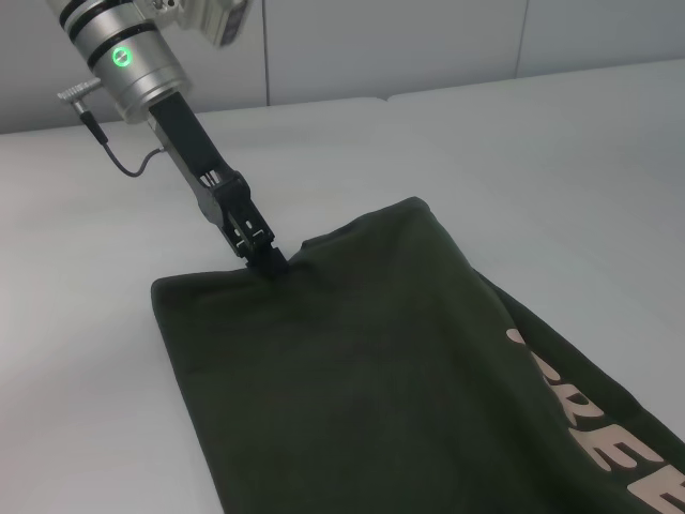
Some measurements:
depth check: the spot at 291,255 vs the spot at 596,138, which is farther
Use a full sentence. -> Comparing how far the spot at 291,255 and the spot at 596,138 are from the camera, the farther is the spot at 596,138.
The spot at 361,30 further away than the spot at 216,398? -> Yes.
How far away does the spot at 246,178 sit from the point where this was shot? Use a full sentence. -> The spot at 246,178 has a depth from the camera of 68.7 centimetres.
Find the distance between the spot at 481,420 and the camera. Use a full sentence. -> The spot at 481,420 has a depth from the camera of 41.1 centimetres.
